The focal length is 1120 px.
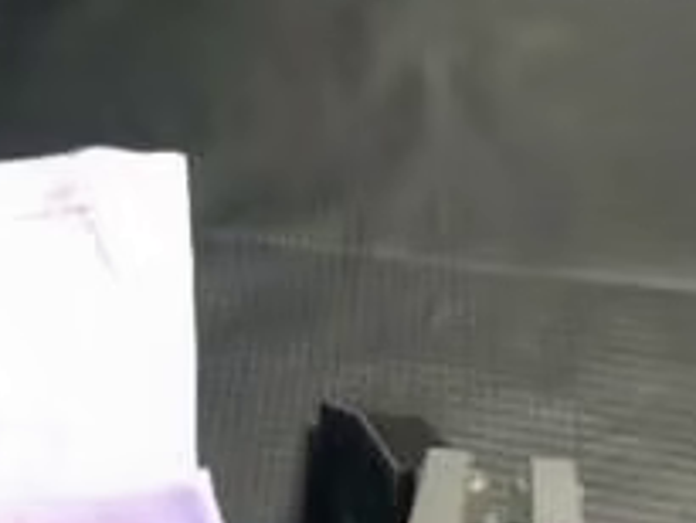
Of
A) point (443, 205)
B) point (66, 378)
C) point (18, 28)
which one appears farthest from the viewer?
point (18, 28)

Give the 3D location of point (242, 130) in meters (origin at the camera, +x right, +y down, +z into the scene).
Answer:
(-0.028, -0.034, 0.295)

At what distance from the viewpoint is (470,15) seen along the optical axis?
33.0 cm

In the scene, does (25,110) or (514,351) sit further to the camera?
(25,110)

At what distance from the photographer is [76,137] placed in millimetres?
288

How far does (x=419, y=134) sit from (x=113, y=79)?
8.4cm

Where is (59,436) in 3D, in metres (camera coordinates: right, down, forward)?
(-0.061, 0.037, 0.233)

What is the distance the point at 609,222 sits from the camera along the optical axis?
284 mm

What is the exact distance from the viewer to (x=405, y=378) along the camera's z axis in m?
0.250

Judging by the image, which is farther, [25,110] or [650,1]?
[650,1]

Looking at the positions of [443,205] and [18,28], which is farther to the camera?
[18,28]

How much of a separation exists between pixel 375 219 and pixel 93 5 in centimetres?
11.4

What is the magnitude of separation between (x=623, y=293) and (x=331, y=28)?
111 mm

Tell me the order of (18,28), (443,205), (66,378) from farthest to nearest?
(18,28) > (443,205) > (66,378)

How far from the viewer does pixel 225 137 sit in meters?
0.292

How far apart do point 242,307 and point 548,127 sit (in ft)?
0.321

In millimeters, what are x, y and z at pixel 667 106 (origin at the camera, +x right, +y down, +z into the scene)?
(80, -41, 311)

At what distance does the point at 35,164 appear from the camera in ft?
0.913

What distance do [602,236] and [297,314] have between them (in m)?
0.075

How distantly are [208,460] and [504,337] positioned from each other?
72mm

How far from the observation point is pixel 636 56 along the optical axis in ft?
1.060

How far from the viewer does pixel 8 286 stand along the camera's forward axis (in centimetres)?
25.5

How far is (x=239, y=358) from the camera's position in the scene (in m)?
0.250
